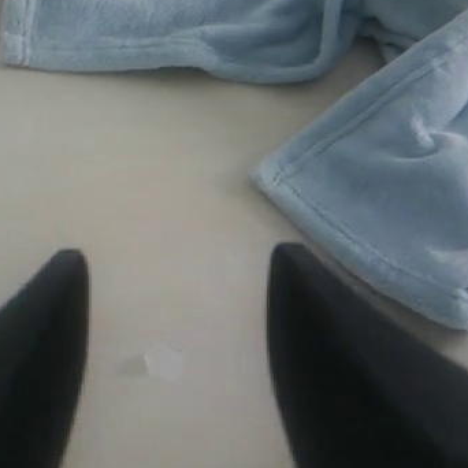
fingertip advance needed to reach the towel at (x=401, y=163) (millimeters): 309
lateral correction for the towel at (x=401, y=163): right
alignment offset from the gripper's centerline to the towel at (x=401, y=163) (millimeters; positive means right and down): [143, 94]
